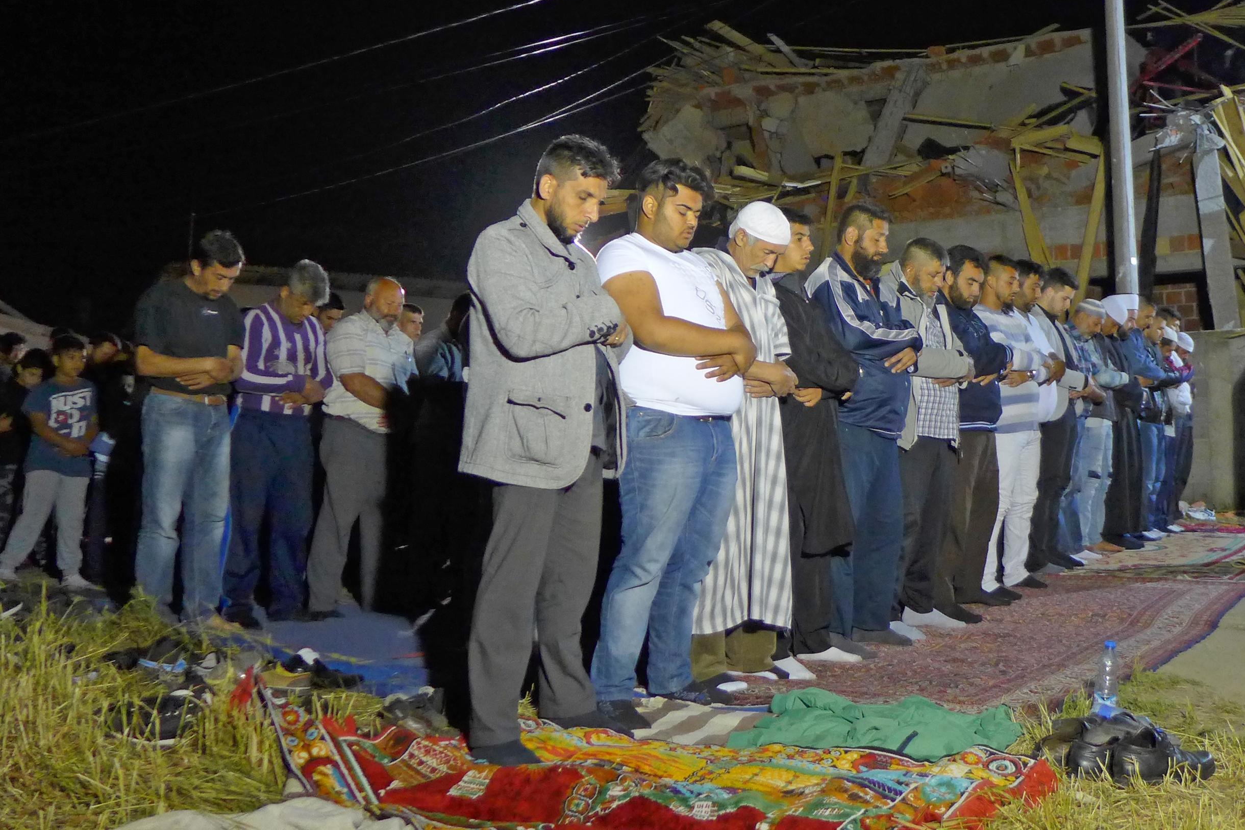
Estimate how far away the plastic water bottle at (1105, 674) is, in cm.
407.4
